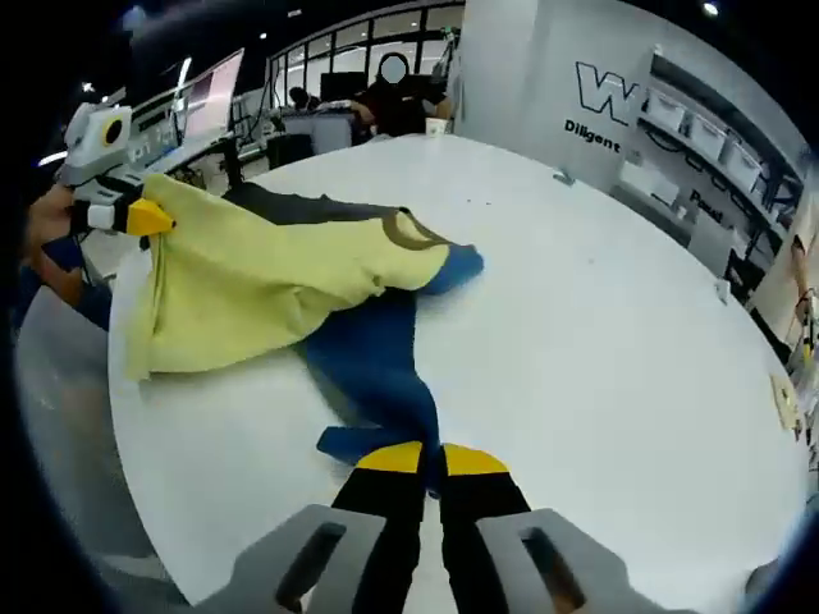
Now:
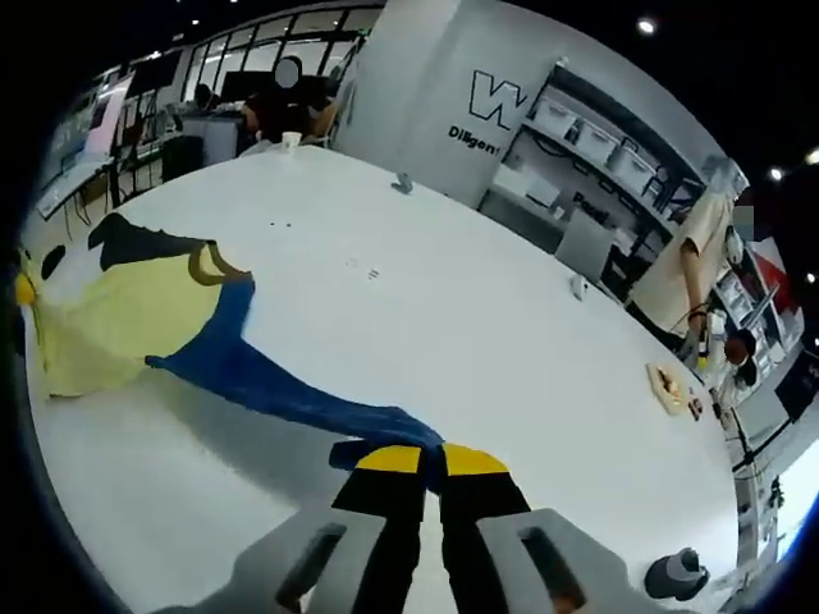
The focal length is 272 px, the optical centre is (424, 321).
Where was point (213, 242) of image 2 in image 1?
[406, 210]
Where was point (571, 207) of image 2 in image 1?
[692, 206]
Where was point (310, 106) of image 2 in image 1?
[425, 100]
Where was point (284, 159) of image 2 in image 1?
[432, 144]
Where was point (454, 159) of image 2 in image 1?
[576, 154]
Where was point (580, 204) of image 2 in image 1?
[697, 203]
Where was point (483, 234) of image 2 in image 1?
[646, 232]
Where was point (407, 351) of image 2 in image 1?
[646, 343]
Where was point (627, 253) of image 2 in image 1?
[743, 257]
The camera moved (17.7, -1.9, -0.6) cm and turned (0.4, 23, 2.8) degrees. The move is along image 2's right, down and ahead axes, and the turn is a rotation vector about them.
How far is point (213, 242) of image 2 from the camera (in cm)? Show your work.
Match in image 1: (406, 210)
Lens distortion: too large to triangulate
Depth ≈ 33.8 cm
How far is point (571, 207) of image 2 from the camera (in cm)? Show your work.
Match in image 1: (692, 206)
Lens distortion: too large to triangulate
Depth ≈ 207.7 cm
